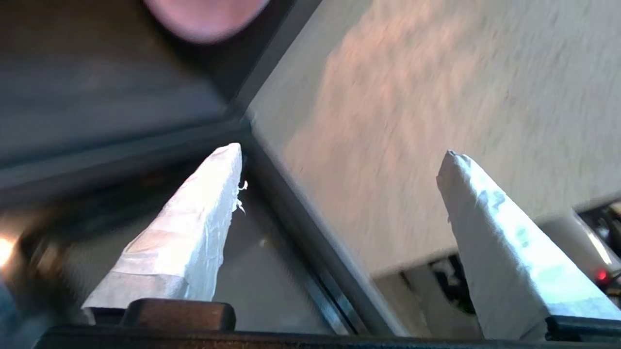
The z-distance from the camera to the surface at (282, 44) is 0.303 meters.
The distance from the camera to the surface at (560, 34) is 0.189 meters.
Measured in 3D, the distance from the surface at (282, 44) to the surface at (395, 241) is 0.224 meters.
The depth of the surface at (503, 41) is 0.207 meters.
